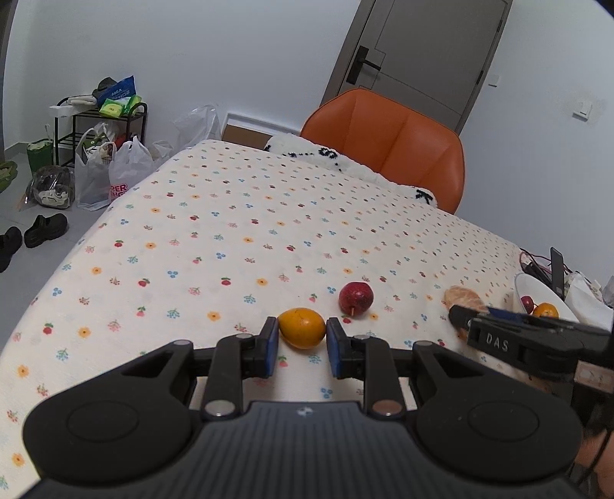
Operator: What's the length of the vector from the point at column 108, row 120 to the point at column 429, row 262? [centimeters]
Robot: ~170.7 cm
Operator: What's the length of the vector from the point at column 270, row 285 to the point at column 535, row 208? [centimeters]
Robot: ~126.1 cm
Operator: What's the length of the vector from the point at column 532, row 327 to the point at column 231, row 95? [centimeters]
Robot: ~164.9 cm
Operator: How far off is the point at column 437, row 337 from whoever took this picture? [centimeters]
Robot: ~21.2 cm
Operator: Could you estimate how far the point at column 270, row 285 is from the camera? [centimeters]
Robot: ~20.1 cm
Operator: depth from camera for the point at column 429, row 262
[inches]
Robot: ~12.2 in
